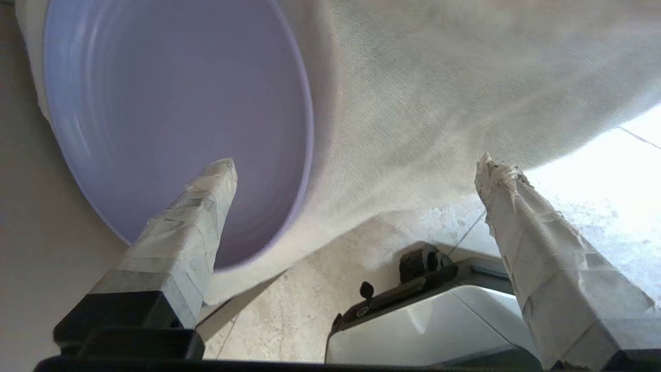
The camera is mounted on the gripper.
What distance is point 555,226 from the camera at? 8.2cm
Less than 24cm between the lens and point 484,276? nope
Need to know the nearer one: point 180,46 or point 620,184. point 180,46
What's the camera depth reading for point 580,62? 12.0cm
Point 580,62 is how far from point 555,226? 7.5cm
